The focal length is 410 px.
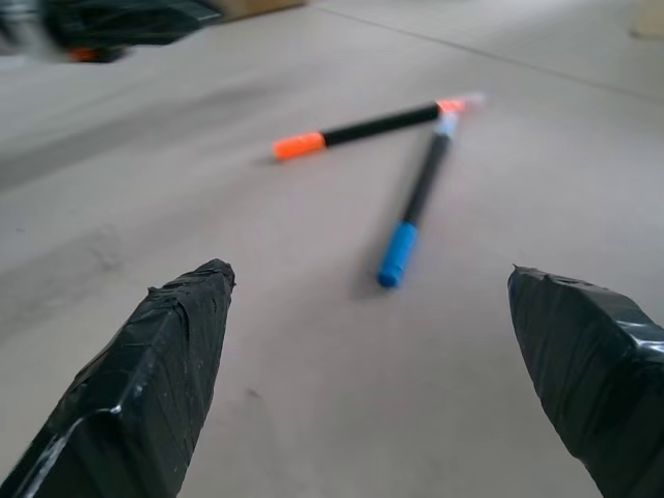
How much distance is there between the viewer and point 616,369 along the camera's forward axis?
62 mm

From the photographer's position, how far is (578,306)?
0.239 ft

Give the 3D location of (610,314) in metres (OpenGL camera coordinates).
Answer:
(0.047, -0.011, -0.067)

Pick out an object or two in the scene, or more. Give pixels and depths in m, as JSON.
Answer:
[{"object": "blue-capped pen", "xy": [416, 197], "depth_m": 0.206}]

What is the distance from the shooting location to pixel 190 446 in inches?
2.88

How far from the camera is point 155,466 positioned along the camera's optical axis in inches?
2.38

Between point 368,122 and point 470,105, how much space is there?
76mm

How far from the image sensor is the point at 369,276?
0.18 meters

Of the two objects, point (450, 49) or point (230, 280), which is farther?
point (450, 49)

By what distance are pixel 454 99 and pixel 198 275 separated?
0.26 m

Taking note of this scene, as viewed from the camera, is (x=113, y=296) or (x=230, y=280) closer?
(x=230, y=280)

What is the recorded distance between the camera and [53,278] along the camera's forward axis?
225 mm

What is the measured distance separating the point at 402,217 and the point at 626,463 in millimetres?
148

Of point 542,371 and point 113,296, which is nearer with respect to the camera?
point 542,371

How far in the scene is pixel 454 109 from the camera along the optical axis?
0.27 metres

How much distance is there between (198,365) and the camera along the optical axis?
78 millimetres

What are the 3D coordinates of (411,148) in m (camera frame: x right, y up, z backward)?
(0.053, 0.063, -0.253)

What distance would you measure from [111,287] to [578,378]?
210 millimetres
